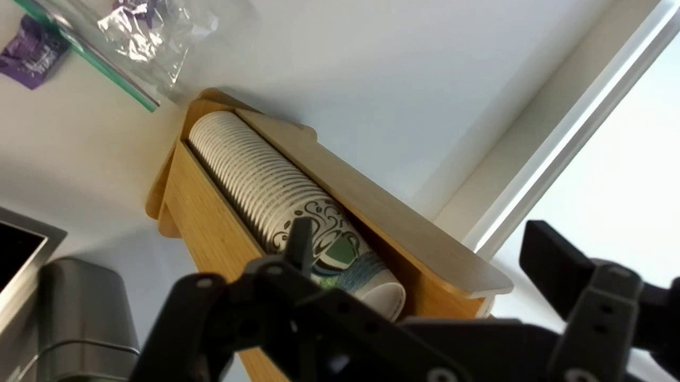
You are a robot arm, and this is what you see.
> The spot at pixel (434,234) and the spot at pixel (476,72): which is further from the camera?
the spot at pixel (476,72)
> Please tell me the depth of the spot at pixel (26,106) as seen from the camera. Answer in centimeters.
45.8cm
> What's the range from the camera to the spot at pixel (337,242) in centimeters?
31.9cm
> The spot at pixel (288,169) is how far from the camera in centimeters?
40.7cm
